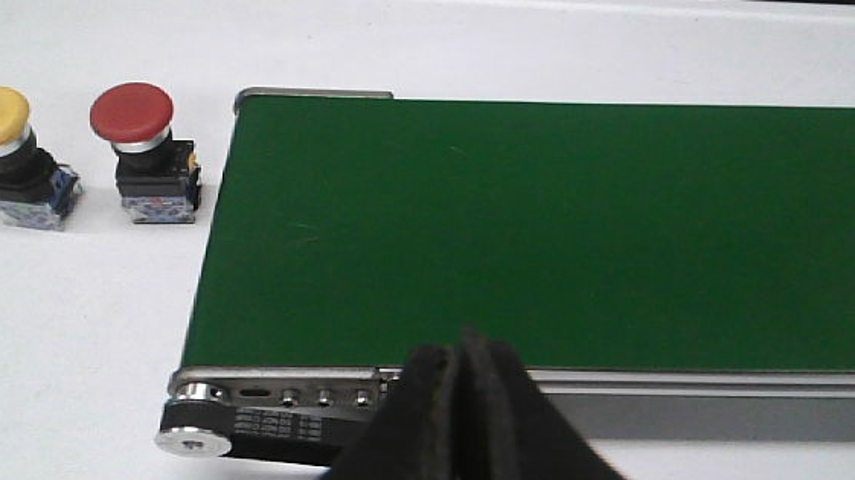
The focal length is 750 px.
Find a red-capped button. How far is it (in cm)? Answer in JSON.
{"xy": [130, 113], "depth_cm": 36.0}
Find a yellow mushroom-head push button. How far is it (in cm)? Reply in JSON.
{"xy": [32, 192], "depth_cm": 38.4}
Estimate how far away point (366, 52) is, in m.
0.50
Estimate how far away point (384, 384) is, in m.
0.29
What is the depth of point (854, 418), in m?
0.36
